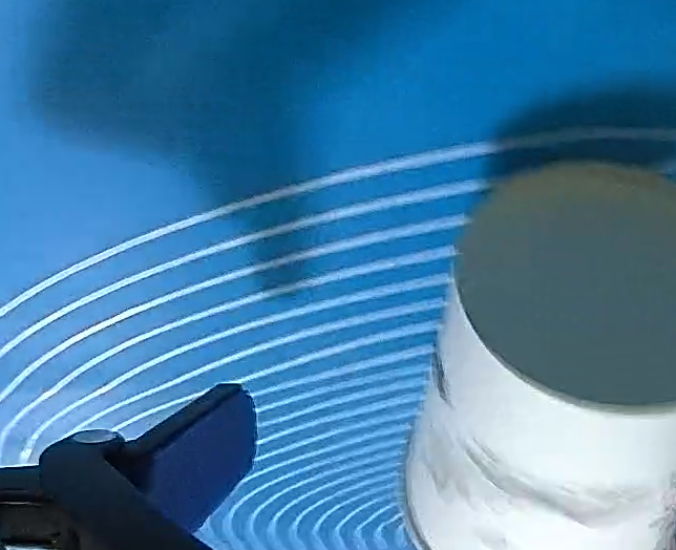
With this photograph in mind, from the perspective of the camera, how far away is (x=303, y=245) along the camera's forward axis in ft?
0.472

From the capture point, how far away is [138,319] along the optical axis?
6.55 inches

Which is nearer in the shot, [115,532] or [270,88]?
[115,532]

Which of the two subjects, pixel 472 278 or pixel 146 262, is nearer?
pixel 472 278

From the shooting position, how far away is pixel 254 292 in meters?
0.157

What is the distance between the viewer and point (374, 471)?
25.9cm

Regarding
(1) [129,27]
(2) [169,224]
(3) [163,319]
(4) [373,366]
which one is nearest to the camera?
(1) [129,27]

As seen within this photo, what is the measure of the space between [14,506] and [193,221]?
0.204 ft

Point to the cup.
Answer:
(582, 384)

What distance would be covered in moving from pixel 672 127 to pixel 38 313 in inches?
5.26

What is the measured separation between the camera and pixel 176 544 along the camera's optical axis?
0.076 m

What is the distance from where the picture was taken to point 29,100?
0.363ft

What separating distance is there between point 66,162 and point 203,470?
55 millimetres

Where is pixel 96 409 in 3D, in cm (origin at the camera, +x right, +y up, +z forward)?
(-6.8, -3.7, 20.9)

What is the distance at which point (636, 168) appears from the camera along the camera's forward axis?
12.4 cm

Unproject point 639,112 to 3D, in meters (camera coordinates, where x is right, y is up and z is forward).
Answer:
(0.047, 0.025, 0.114)

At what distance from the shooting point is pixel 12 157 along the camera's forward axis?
0.122 m

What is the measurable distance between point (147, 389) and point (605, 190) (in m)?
0.131
